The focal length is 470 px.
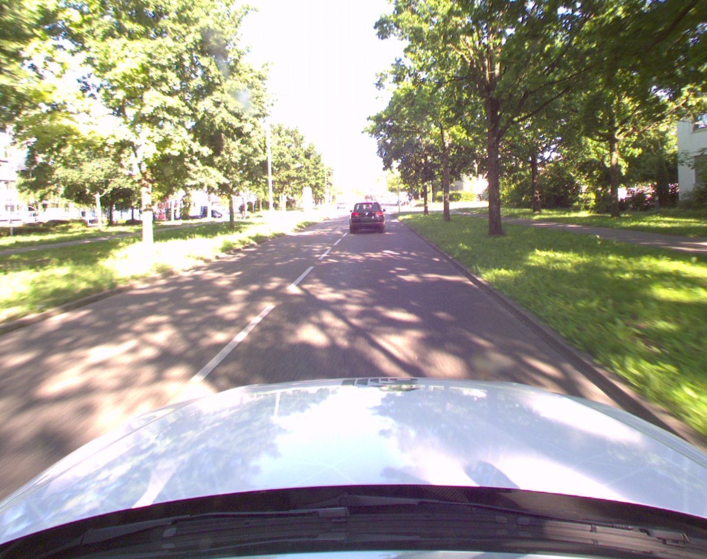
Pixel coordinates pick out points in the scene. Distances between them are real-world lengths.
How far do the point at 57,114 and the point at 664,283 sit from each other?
16103 millimetres

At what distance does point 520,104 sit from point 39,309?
48.3 ft

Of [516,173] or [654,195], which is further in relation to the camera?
[516,173]

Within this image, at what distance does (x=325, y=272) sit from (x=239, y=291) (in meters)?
2.30

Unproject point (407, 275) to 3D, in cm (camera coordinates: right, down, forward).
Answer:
(117, -11, 992)

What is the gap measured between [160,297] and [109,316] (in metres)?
1.44

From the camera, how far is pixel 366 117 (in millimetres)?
24452

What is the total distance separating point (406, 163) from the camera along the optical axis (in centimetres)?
3563

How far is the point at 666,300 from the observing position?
19.3 feet

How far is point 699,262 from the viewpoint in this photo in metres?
8.91

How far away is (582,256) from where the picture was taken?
11076 mm

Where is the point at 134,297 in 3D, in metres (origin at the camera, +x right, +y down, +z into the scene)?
(-3.94, 0.27, 8.83)

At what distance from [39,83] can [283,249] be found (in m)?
9.77

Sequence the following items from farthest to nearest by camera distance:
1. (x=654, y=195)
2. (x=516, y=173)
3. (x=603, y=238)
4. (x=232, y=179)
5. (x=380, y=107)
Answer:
1. (x=516, y=173)
2. (x=654, y=195)
3. (x=380, y=107)
4. (x=232, y=179)
5. (x=603, y=238)

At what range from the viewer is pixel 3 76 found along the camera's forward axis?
6.85 metres

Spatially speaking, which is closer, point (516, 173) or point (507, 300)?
point (507, 300)

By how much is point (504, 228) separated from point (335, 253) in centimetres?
919

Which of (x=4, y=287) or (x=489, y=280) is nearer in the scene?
(x=489, y=280)

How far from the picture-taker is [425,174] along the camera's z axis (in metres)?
39.3

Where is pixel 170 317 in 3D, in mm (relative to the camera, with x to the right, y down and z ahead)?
(-2556, 486, 6893)

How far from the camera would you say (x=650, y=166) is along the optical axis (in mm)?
30551

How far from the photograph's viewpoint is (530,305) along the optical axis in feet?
20.4

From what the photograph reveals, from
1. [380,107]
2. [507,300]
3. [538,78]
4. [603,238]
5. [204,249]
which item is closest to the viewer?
[507,300]
